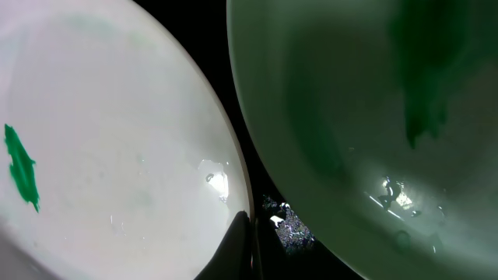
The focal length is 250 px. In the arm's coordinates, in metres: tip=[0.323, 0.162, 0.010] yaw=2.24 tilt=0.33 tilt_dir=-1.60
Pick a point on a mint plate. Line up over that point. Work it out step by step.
Mint plate: pixel (350, 117)
Spot straight below the gripper: (253, 215)
Error right in the picture ~ 0.034 m
Error up in the picture ~ 0.043 m
Picture right, in the arm's axes = (cos(yaw), sin(yaw)) = (cos(2.24), sin(2.24)) = (-0.620, 0.784)
Picture up, in the arm's axes = (-sin(yaw), cos(yaw)) = (-0.784, -0.620)
Move = error right * picture right + error up * picture up = 0.034 * (-0.620, 0.784) + 0.043 * (-0.784, -0.620) = (-0.055, 0.000) m
New position = tip + move = (0.323, 0.162) + (-0.055, 0.000) = (0.268, 0.162) m
Distance to move = sqrt((-0.055)**2 + 0.000**2) = 0.055 m
Lined up already (within 0.02 m)? 0.055 >= 0.02, so no
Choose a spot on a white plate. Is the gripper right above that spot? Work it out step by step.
White plate: pixel (117, 155)
Spot straight below the gripper: (253, 215)
Error right in the picture ~ -0.067 m
Error up in the picture ~ 0.020 m
Picture right, in the arm's axes = (cos(yaw), sin(yaw)) = (cos(2.24), sin(2.24)) = (-0.620, 0.784)
Picture up, in the arm's axes = (-sin(yaw), cos(yaw)) = (-0.784, -0.620)
Move = error right * picture right + error up * picture up = -0.067 * (-0.620, 0.784) + 0.020 * (-0.784, -0.620) = (0.026, -0.065) m
New position = tip + move = (0.323, 0.162) + (0.026, -0.065) = (0.349, 0.097) m
Distance to move = sqrt(0.026**2 + (-0.065)**2) = 0.070 m
Lined up (within 0.02 m)? 0.070 >= 0.02, so no
